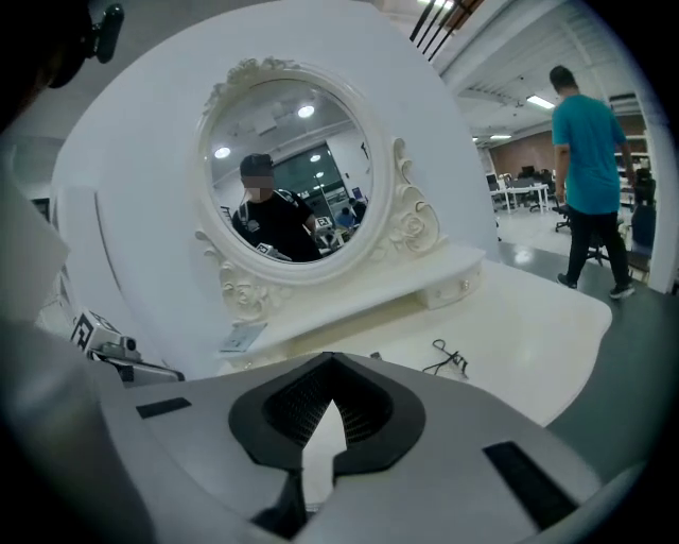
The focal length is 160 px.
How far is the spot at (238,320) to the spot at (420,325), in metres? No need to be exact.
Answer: Looks like 0.51m.
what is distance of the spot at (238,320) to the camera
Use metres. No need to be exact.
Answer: Looks like 0.44m.
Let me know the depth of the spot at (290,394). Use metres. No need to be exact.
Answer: It's 0.06m away.
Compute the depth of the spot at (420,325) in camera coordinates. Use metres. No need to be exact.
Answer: About 0.32m from the camera.
